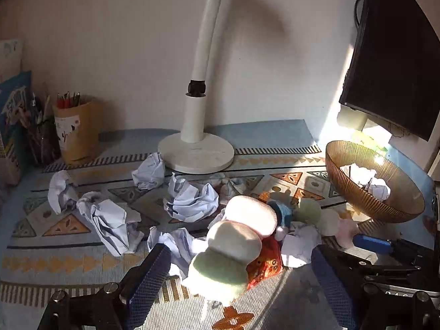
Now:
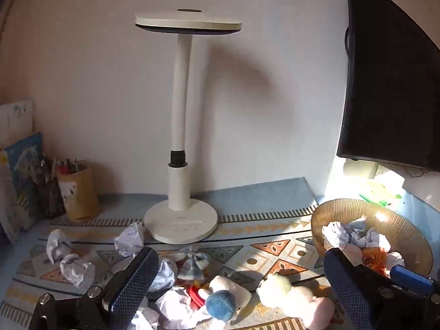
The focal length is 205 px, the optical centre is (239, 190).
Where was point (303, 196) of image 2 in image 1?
[304, 136]
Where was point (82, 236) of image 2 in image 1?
[88, 177]
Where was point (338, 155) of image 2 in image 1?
[341, 103]
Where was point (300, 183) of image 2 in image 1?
[301, 124]
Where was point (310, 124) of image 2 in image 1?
[315, 72]
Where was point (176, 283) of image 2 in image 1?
[218, 209]
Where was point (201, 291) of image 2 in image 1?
hidden
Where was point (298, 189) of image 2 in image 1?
[300, 130]
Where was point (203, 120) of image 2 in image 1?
[219, 56]
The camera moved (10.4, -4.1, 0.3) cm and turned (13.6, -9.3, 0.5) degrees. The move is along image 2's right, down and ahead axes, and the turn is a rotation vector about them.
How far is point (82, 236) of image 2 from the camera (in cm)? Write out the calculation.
In image 1: (88, 177)
Lens distortion: too large to triangulate
Estimated depth ≈ 32.7 cm
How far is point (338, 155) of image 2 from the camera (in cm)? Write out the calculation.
In image 1: (341, 103)
Lens distortion: too large to triangulate
Estimated depth ≈ 44.8 cm
